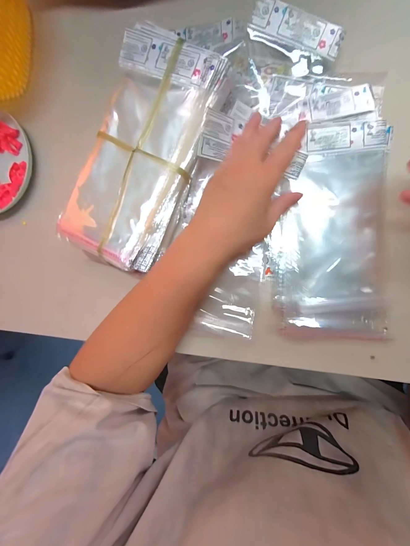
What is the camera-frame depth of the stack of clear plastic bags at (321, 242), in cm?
25.6
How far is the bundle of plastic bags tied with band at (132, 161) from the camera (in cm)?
26.7
